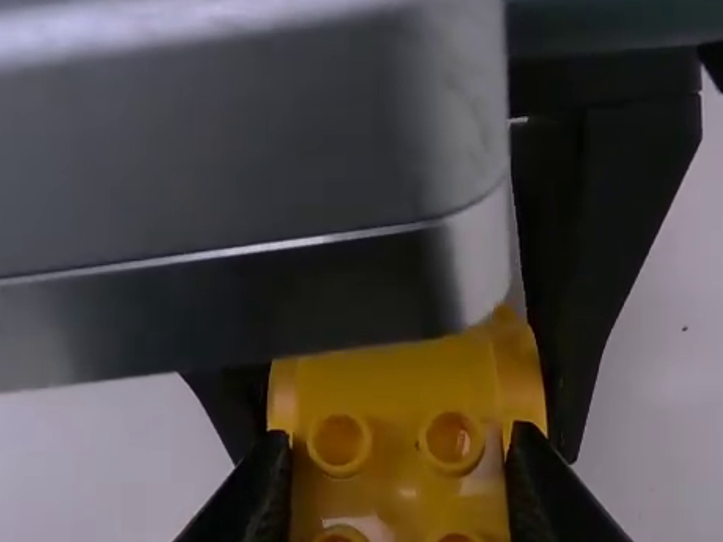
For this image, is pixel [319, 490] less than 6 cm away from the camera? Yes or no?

No

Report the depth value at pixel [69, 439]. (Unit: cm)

Around 15.6 cm.

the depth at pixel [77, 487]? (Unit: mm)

The depth is 151 mm.

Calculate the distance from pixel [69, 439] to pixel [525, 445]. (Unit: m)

I'd say 0.119 m.

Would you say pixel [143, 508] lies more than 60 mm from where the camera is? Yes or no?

Yes

